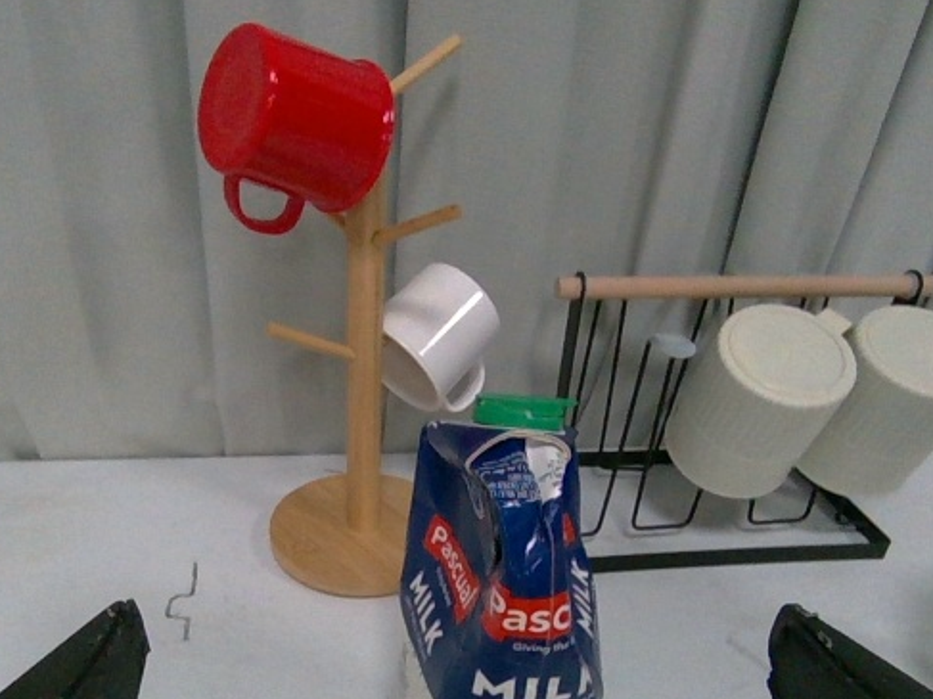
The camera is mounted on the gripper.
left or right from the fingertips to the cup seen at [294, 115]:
left
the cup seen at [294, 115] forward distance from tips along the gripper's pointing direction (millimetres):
276
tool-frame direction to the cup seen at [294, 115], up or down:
up
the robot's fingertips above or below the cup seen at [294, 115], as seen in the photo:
below
